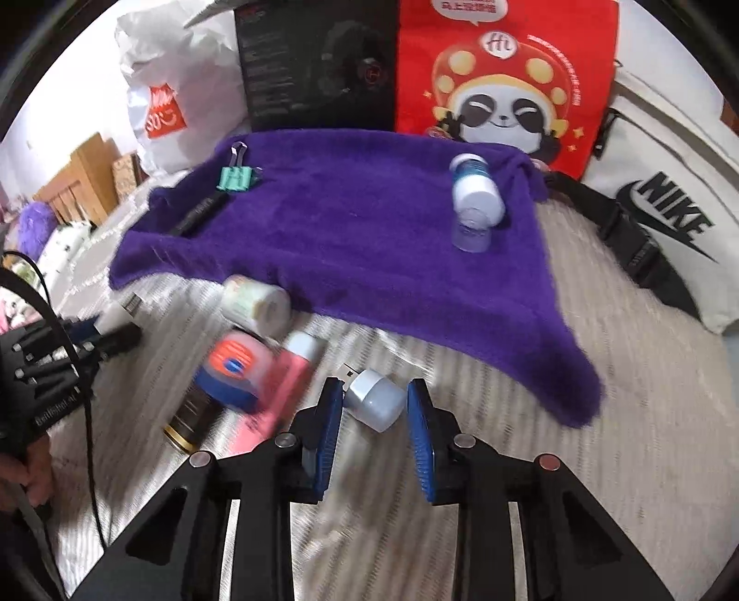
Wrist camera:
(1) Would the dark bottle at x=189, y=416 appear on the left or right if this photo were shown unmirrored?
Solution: left
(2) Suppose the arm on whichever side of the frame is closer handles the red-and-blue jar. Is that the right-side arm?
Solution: no
